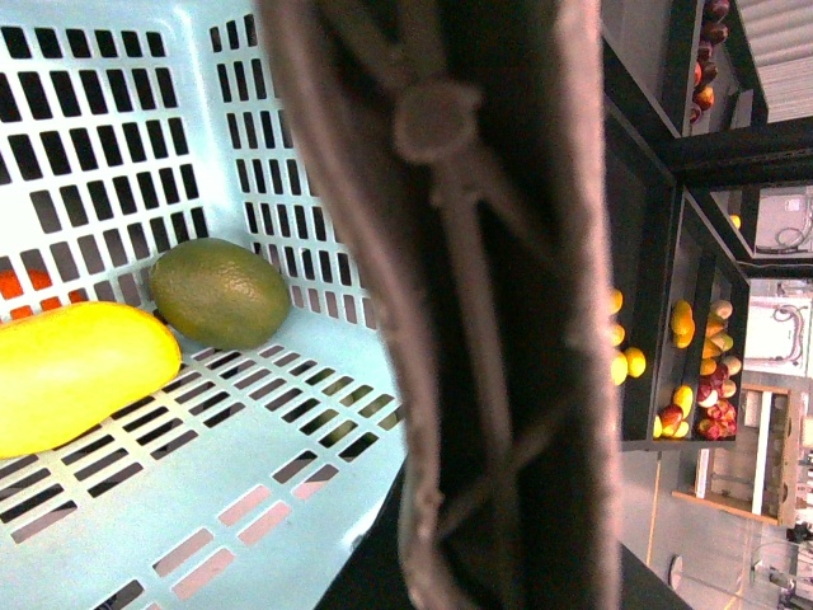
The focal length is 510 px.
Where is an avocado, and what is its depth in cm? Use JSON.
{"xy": [219, 292], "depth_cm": 27.8}
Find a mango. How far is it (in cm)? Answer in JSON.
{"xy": [76, 376], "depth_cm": 22.8}
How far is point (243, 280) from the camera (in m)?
0.28
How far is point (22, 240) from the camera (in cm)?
23.9
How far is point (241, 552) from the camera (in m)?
0.20
